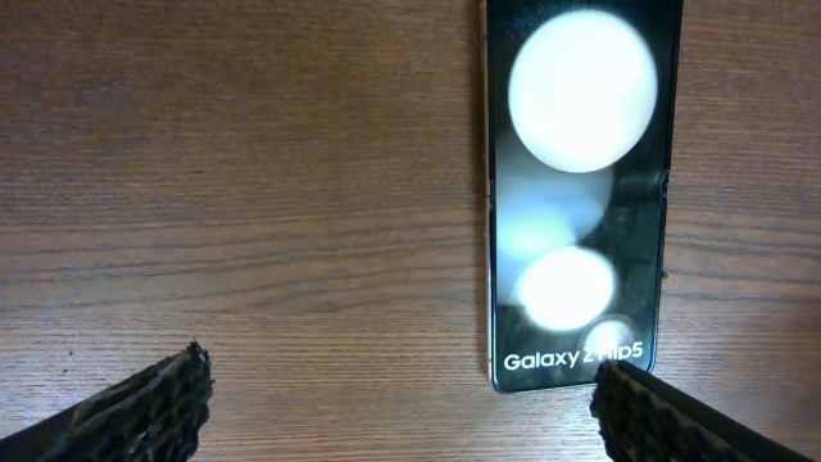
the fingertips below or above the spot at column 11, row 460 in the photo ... above
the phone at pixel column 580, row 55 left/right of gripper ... right
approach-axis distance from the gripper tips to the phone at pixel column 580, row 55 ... 3.5 in
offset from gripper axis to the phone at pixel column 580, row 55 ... right by 2.4 in, then up by 2.5 in
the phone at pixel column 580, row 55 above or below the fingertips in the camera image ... above
